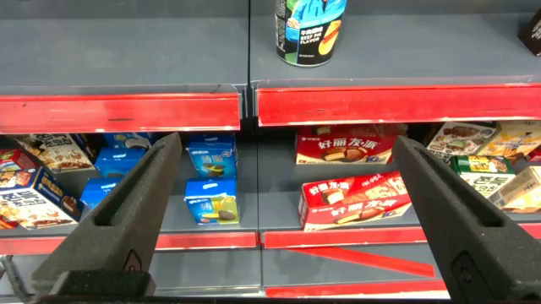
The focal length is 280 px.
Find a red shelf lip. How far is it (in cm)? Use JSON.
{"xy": [434, 102], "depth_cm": 30.0}
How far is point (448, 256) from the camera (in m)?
0.09
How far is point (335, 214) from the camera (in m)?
0.55
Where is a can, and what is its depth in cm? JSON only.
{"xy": [308, 18], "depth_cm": 27.1}
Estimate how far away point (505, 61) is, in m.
0.32
